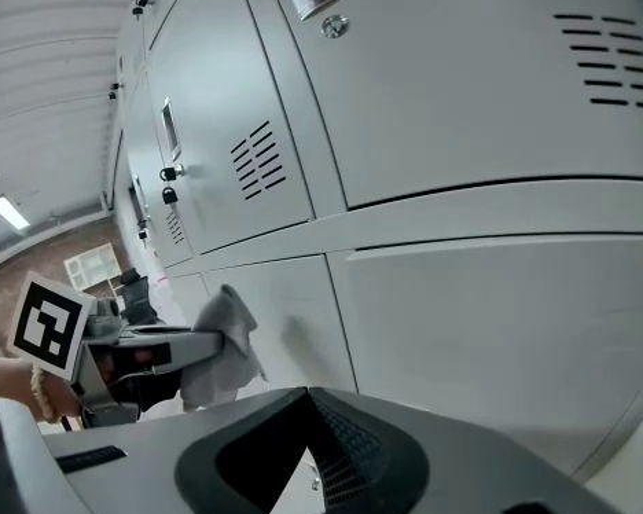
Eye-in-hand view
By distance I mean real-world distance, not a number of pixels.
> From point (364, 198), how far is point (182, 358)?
About 8.1 in.
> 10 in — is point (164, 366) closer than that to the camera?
Yes.
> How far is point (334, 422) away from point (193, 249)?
About 14.7 in.
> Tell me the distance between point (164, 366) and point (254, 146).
About 8.8 in.
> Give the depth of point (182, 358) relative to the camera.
About 6.0 in.
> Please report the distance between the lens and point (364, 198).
About 6.0 in.
